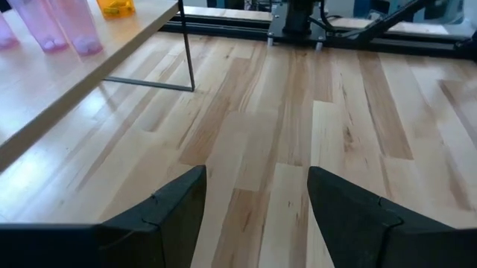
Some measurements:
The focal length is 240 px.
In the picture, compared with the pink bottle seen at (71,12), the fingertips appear lower.
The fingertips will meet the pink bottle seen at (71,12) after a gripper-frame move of 15.4 centimeters left, 8.5 centimeters up and 13.1 centimeters forward.
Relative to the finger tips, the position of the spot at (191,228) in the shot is lower.
